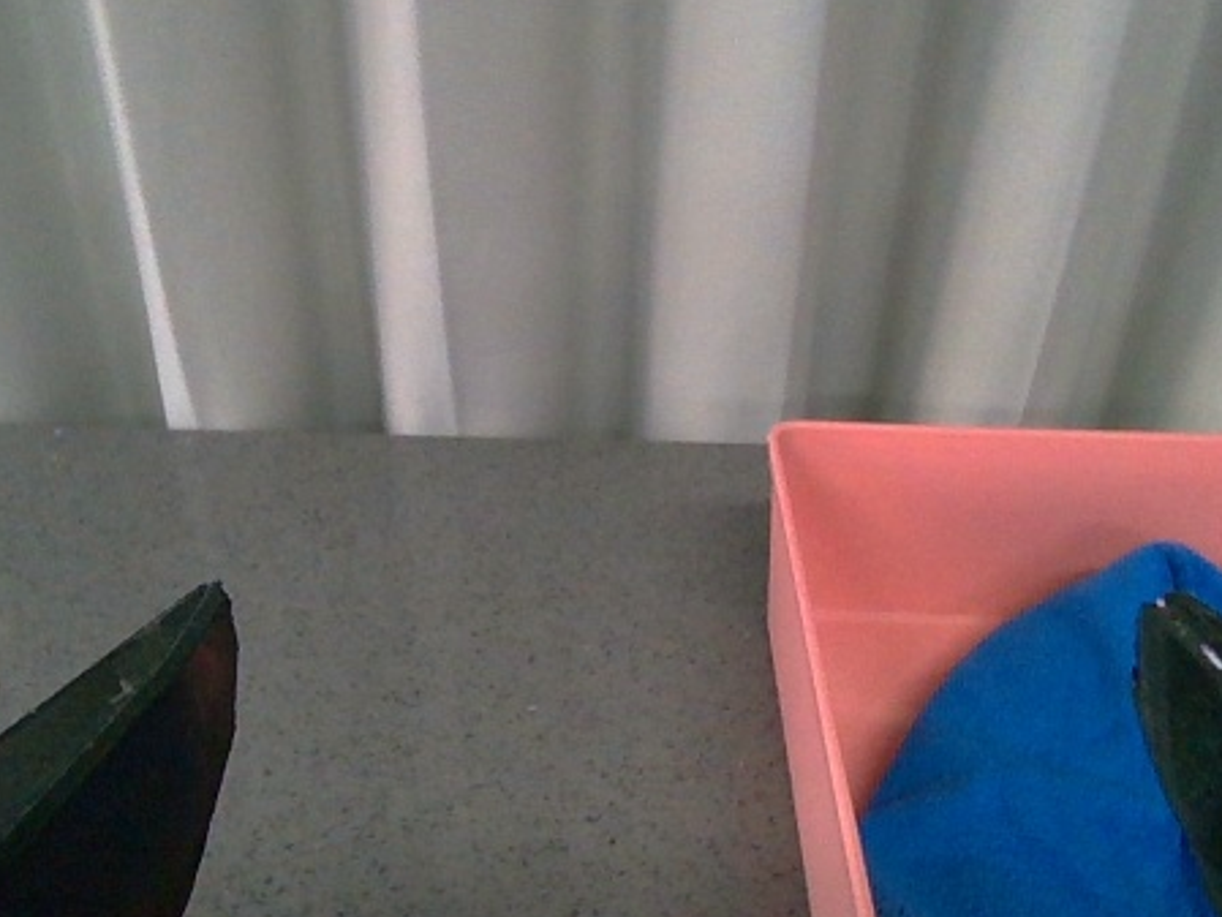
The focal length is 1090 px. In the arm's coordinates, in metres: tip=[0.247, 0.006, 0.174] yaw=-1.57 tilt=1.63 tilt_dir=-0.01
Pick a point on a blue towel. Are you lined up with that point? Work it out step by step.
Blue towel: pixel (1038, 804)
Where the gripper would land, going straight down: below the picture
Offset right in the picture ≈ 0.147 m
Offset up in the picture ≈ 0.185 m
Picture right, in the arm's axes = (cos(yaw), sin(yaw)) = (cos(-1.57), sin(-1.57)) = (0.001, -1.000)
Picture up, in the arm's axes = (-sin(yaw), cos(yaw)) = (1.000, 0.001)
Move = offset right × picture right + offset up × picture up = 0.147 × (0.001, -1.000) + 0.185 × (1.000, 0.001) = (0.185, -0.147) m
Goal = tip + move = (0.247, 0.006) + (0.185, -0.147) = (0.432, -0.141) m
Distance to move = √(0.185² + (-0.147)²) = 0.236 m
Lined up (within 0.02 m)? 0.236 ≥ 0.02, so no
